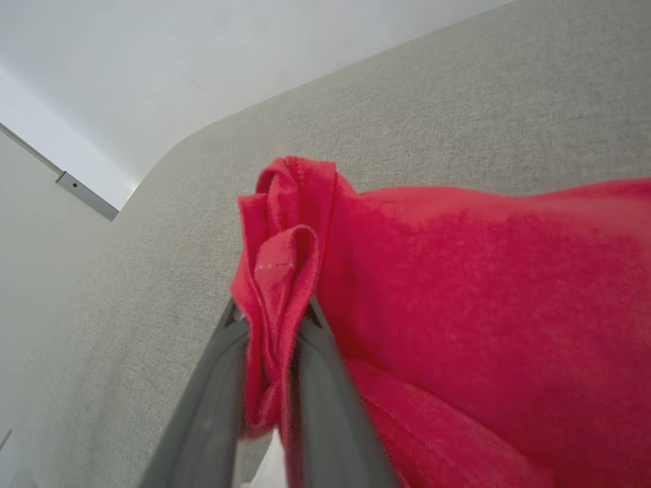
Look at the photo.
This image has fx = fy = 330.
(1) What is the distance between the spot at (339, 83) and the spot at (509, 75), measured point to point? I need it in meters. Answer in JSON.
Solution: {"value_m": 0.183}
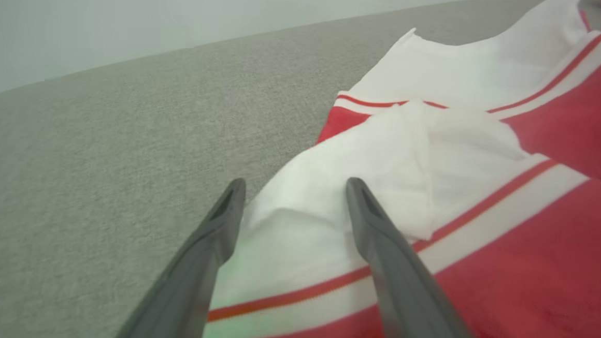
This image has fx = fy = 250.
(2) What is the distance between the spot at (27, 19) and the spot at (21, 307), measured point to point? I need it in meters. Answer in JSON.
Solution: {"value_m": 0.449}
